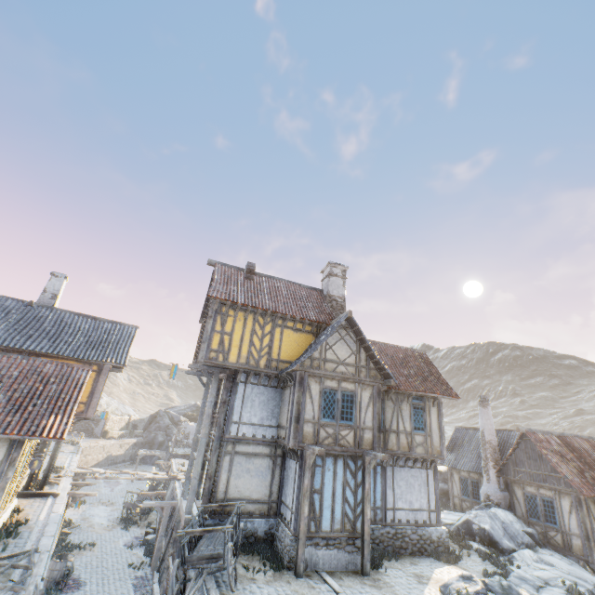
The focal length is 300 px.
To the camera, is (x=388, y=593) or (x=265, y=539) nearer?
(x=388, y=593)

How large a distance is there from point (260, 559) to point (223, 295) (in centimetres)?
1076

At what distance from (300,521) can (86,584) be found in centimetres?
1223

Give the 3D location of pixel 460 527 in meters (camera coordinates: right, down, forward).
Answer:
(9.13, 12.87, 16.64)

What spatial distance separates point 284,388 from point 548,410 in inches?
3658

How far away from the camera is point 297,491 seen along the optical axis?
11688 millimetres

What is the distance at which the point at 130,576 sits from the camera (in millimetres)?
15367

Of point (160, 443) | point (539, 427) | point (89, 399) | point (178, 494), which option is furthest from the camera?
point (539, 427)

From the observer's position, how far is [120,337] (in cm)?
1988

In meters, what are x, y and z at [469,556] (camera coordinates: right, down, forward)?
(8.07, 12.11, 13.91)

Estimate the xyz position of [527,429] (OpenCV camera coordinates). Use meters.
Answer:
(14.39, 8.23, 18.61)

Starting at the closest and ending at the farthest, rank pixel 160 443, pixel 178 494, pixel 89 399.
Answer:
pixel 89 399, pixel 178 494, pixel 160 443

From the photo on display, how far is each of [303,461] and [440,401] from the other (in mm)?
8779

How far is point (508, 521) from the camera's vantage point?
642 inches

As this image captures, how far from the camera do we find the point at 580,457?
18219 mm

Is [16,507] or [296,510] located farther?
[16,507]

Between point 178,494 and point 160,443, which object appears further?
point 160,443

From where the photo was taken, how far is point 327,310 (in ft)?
56.9

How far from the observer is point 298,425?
12305mm

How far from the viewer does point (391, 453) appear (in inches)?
561

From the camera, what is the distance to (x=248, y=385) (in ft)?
47.0

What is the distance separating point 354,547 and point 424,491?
519 cm

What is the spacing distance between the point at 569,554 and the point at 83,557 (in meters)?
26.3
